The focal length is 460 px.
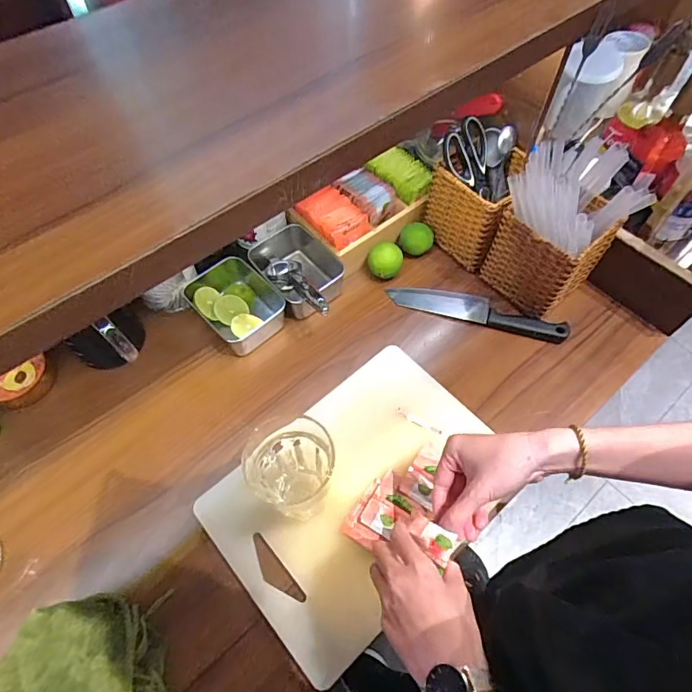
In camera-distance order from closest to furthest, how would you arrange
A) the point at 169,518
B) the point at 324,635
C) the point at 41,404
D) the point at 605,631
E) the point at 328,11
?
the point at 605,631, the point at 324,635, the point at 169,518, the point at 41,404, the point at 328,11

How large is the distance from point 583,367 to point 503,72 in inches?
15.81

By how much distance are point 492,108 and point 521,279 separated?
0.25 m

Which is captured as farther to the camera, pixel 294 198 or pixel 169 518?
pixel 169 518

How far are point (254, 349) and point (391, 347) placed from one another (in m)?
0.20

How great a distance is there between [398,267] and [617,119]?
18.42 inches

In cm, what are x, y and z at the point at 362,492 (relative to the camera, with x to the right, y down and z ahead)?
(2.0, 18.0, 56.9)

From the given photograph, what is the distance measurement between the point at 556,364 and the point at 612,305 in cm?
13.9

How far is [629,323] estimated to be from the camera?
2.236ft

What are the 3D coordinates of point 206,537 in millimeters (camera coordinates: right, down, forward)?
(-165, 227, 544)

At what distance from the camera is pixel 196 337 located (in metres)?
0.72

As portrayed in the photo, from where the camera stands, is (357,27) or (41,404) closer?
(41,404)

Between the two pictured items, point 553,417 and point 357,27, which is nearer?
point 553,417

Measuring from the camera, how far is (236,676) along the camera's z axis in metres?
0.48

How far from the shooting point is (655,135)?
2.298ft

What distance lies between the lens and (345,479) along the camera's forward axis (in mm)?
579

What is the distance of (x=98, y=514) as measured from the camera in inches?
22.00

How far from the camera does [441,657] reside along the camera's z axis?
33.0 cm

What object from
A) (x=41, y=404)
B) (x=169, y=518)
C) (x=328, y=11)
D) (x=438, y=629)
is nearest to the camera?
(x=438, y=629)

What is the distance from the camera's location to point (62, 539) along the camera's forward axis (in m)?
0.55

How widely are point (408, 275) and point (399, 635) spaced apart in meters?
0.51

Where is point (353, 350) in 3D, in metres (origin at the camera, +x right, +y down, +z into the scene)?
(0.010, 0.007, 0.685)

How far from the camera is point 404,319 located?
2.302 feet
